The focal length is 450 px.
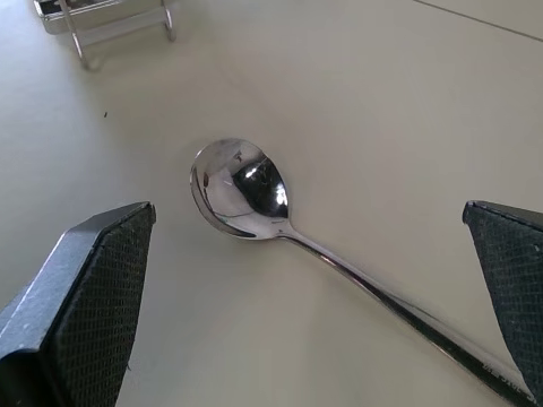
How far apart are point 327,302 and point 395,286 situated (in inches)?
1.11

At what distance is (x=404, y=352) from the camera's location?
0.550 ft

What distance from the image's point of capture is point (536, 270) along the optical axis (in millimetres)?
80

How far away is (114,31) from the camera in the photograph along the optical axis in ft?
0.828

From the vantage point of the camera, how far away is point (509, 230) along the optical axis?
0.088 m

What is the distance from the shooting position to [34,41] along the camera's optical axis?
27.1cm

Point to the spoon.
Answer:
(243, 191)

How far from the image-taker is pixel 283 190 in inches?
8.10

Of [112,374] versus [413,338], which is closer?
[112,374]

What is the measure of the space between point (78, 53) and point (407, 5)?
0.220 m

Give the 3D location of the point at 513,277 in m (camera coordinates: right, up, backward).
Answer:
(0.046, -0.014, -0.087)

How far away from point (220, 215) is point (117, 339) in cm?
11.9

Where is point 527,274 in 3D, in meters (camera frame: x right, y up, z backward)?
(0.046, -0.013, -0.083)

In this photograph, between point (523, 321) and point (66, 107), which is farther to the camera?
point (66, 107)

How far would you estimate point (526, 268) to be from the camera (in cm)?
8.3

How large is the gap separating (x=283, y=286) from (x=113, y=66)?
0.172 meters

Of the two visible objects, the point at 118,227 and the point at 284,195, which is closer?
the point at 118,227

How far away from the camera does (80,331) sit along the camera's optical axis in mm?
63
